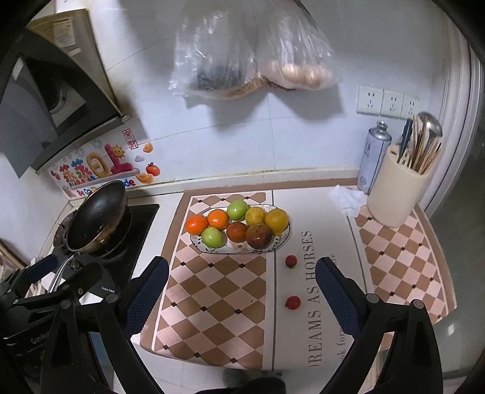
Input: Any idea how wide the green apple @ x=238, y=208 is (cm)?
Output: I'd say 6.0 cm.
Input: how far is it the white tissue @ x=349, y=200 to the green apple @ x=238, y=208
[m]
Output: Somewhere around 0.344 m.
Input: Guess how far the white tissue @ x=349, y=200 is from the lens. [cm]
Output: It's 51.6 cm away.
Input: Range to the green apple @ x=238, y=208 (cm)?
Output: About 50.6 cm from the camera.
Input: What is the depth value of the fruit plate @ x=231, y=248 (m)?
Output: Roughly 0.483 m.
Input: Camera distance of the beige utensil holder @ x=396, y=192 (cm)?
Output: 36.0 cm from the camera.
